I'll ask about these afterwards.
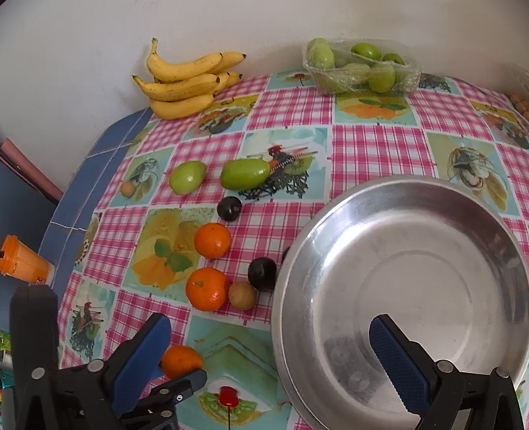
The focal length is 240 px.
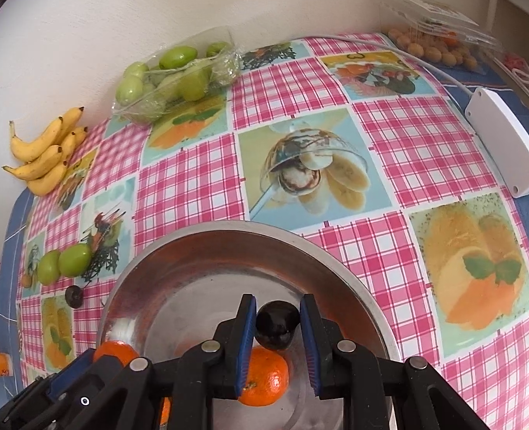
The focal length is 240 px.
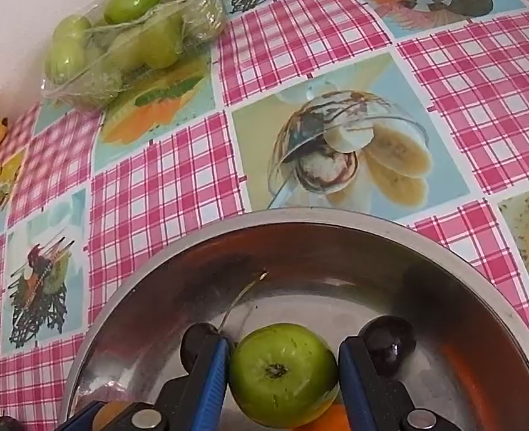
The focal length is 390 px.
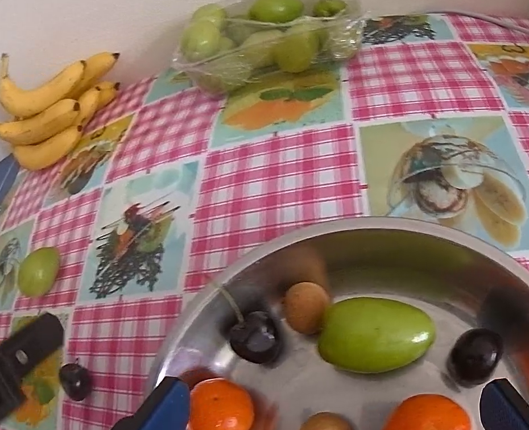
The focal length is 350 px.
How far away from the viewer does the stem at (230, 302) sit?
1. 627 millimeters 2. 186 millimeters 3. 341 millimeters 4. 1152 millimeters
2
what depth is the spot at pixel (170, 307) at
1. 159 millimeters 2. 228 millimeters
2
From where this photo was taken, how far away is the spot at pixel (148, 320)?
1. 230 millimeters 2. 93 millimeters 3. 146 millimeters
1
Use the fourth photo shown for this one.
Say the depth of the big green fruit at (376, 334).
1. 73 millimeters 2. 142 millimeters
2
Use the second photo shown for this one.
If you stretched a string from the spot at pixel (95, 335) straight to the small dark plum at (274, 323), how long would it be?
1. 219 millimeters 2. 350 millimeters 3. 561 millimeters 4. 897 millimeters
1
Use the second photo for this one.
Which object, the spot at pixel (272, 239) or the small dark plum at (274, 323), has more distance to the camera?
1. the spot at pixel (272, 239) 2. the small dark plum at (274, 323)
1
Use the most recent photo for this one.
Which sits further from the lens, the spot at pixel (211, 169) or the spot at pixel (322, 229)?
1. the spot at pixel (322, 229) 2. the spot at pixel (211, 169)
2
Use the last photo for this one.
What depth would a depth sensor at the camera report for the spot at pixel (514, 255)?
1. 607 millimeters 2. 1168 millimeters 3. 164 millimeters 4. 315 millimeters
3
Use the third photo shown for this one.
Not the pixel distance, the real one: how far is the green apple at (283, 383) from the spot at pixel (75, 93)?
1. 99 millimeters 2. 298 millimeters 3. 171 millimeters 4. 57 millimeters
2
